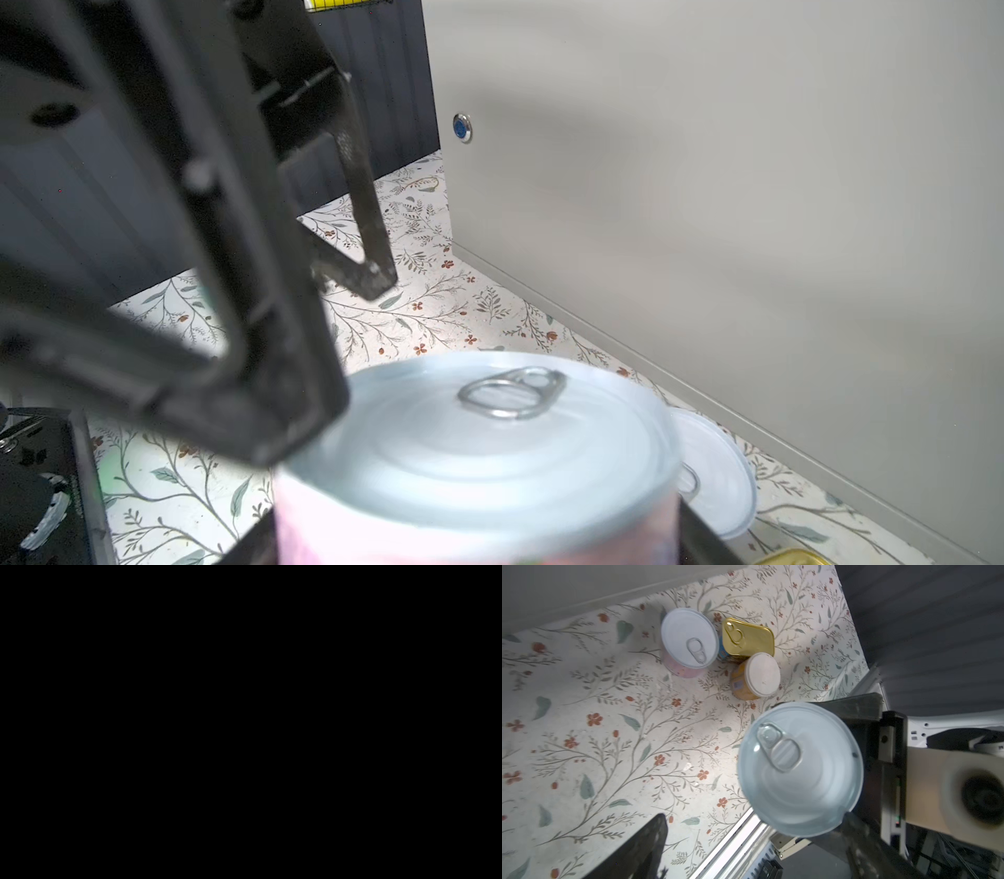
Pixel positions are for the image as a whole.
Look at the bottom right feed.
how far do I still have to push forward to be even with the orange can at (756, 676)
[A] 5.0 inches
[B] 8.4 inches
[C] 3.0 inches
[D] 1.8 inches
B
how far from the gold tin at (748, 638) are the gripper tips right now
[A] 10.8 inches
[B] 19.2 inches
A
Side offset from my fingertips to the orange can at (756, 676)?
Right by 0.3 inches
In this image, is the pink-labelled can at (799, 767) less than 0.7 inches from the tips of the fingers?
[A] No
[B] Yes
A
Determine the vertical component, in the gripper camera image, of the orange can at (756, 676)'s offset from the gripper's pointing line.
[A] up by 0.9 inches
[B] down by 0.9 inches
A
